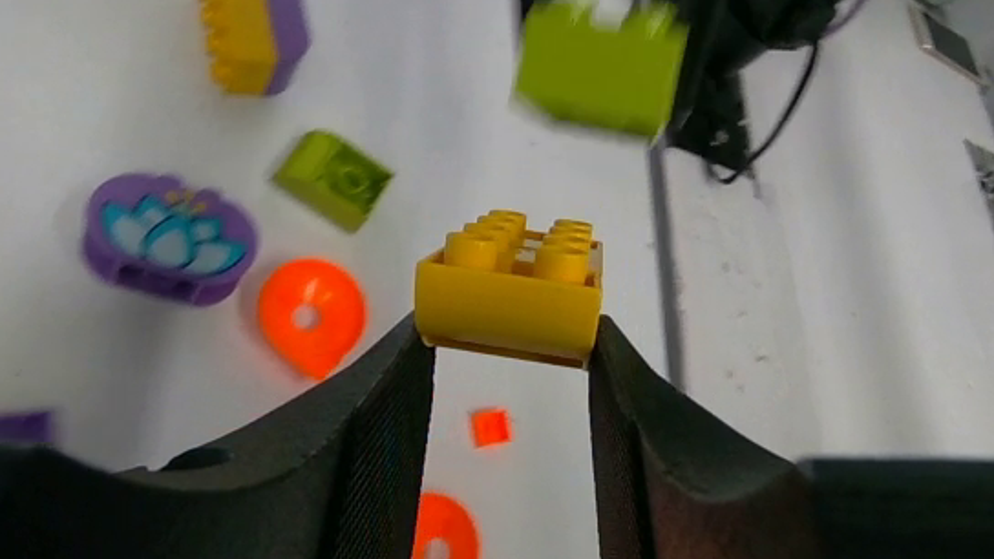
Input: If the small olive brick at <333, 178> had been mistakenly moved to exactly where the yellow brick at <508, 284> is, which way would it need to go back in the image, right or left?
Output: left
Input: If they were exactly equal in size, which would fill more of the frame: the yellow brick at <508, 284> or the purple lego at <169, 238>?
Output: the yellow brick
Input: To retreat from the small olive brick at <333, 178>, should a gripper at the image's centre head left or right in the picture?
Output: right
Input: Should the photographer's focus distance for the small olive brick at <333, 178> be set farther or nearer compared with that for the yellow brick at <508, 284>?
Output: farther
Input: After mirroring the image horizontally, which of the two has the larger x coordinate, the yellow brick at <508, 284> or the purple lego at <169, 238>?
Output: the purple lego
